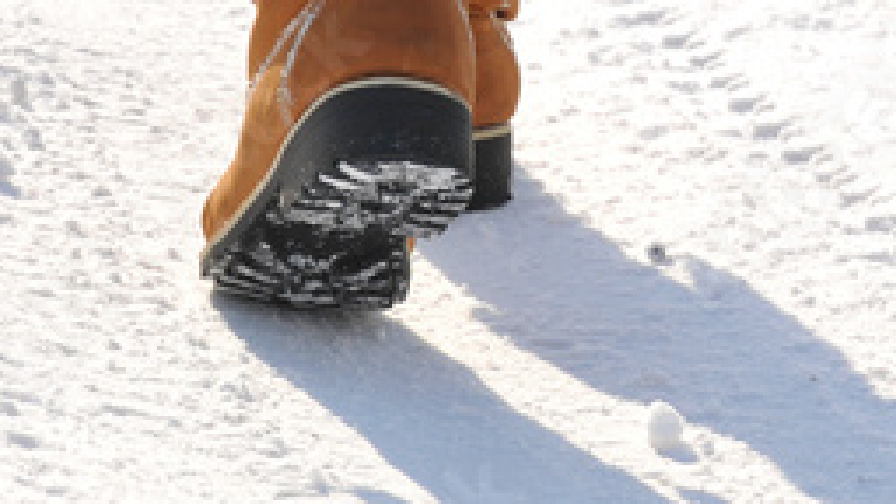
Q: What's the actual width across the black rubber sole at x=351, y=201?
A: About 10 cm
